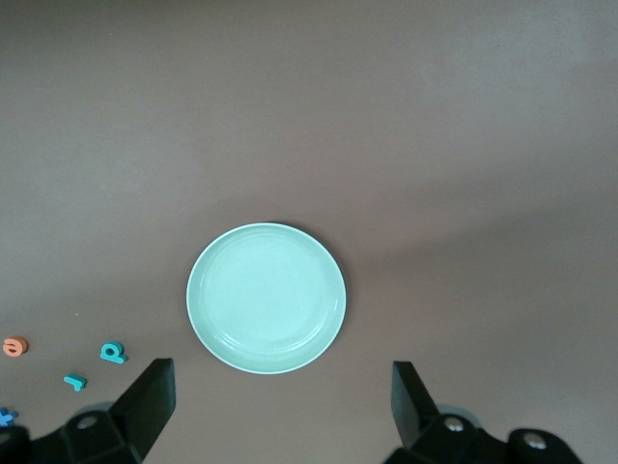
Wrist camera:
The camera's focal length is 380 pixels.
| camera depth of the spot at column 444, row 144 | 46 cm |
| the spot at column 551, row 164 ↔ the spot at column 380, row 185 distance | 21 cm |
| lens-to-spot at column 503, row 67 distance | 44 cm |
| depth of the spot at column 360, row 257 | 48 cm |
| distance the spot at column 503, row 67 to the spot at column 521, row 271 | 26 cm |
